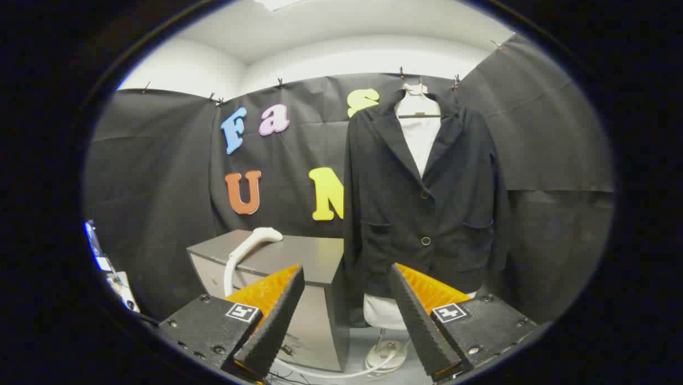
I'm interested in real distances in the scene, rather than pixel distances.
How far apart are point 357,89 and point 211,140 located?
1.094 meters

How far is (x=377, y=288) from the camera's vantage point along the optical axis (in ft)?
1.387

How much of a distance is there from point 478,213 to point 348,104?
0.898 meters

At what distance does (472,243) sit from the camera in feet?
1.117

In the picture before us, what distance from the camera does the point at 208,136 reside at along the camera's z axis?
993 millimetres

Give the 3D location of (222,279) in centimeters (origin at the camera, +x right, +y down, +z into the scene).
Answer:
(-39.4, 31.7, 41.5)

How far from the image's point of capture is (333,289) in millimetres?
356

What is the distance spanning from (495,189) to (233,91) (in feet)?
5.835

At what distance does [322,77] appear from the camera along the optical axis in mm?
905

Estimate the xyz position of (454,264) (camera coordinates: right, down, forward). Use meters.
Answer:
(0.285, 0.208, 0.351)

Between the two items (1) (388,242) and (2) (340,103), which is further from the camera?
(2) (340,103)

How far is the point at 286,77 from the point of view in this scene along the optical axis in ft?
3.180

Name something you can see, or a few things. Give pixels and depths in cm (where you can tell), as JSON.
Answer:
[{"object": "chest", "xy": [424, 194], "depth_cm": 40.0}, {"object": "curved white hose", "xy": [232, 267], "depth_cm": 38.1}, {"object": "white hanger", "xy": [417, 105]}]

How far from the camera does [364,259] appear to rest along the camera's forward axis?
1.542 ft

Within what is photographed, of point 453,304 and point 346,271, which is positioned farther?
point 346,271

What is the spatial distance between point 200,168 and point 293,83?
91.6cm

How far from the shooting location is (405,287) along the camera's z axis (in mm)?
100

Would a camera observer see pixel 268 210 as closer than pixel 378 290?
No
